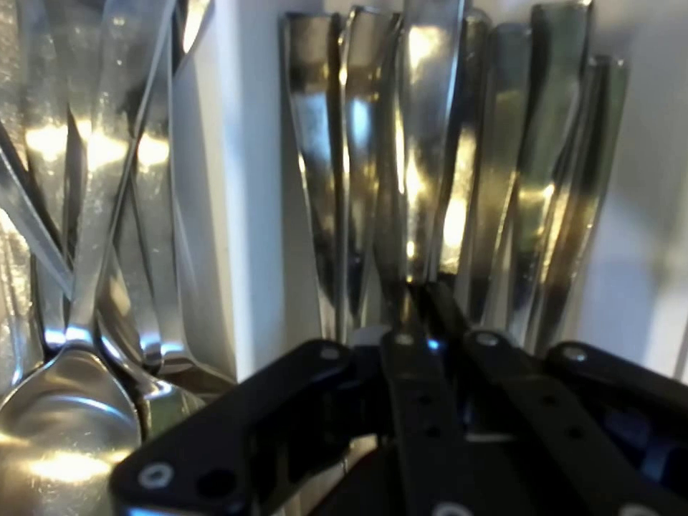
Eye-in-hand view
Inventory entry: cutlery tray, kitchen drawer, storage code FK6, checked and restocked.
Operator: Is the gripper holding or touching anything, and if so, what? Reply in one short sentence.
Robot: It is right over the group of metal handles in the middle and seems to be touching them, though a firm grip isn't clear.
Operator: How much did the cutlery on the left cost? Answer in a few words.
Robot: Can't tell from the photo.
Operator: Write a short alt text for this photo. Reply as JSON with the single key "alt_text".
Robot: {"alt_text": "A black gripper over a white tray of shiny metal cutlery sorted into compartments"}
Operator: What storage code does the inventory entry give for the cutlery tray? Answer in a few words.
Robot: FK6
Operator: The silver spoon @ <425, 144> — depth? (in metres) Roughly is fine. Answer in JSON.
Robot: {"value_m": 0.16}
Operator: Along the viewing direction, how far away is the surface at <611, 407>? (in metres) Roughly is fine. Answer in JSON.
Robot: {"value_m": 0.11}
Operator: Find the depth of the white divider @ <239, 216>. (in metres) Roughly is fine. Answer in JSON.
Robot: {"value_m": 0.14}
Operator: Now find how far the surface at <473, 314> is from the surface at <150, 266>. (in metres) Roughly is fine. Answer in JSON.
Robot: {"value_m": 0.11}
